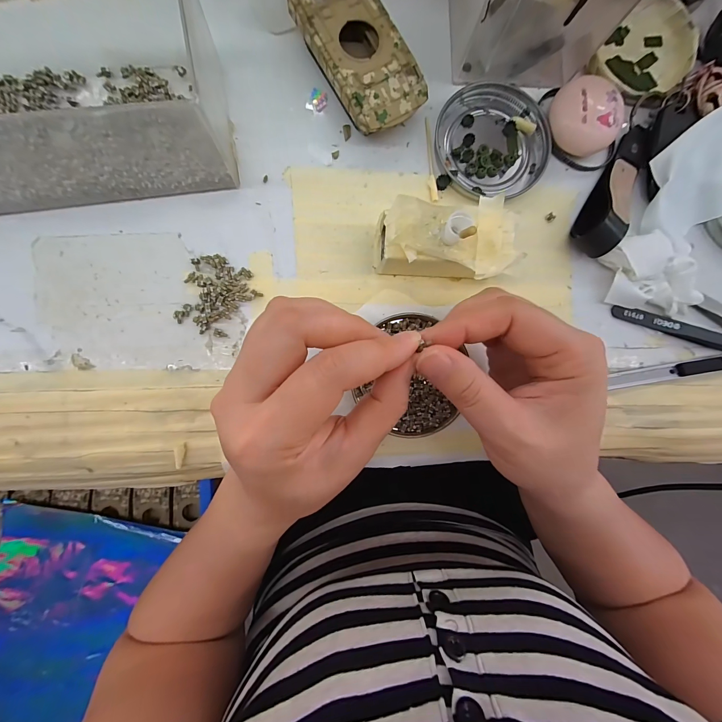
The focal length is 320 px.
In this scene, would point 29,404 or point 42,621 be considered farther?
point 42,621

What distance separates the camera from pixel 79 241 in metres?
0.206

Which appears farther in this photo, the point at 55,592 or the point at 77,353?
the point at 55,592

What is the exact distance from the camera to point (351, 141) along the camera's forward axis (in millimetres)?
220

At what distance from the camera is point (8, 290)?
201 millimetres

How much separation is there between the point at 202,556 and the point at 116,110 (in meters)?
0.290

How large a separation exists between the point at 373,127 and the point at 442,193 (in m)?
0.061

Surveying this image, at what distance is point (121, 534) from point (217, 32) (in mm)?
578

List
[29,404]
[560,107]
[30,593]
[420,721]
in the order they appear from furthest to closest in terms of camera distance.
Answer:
[30,593] → [560,107] → [29,404] → [420,721]

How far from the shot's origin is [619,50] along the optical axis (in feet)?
0.774

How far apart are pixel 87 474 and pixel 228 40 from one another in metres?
0.296

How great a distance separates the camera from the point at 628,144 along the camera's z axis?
23.0 cm

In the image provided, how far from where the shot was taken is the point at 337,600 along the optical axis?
201mm

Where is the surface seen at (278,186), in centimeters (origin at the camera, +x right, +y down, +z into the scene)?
(-5.5, -11.7, 21.5)

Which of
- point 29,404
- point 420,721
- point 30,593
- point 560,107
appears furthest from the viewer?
point 30,593

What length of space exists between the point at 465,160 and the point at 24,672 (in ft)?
2.709

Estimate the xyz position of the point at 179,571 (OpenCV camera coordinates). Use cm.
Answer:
(-12.6, 14.6, 22.3)

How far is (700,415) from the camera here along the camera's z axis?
22.8cm

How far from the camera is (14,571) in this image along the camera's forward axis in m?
0.448

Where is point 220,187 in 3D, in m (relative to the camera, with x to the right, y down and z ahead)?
(-0.090, -0.112, 0.206)

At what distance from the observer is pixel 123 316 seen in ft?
0.680

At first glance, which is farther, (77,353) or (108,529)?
(108,529)

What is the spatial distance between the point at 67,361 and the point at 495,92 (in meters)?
0.339
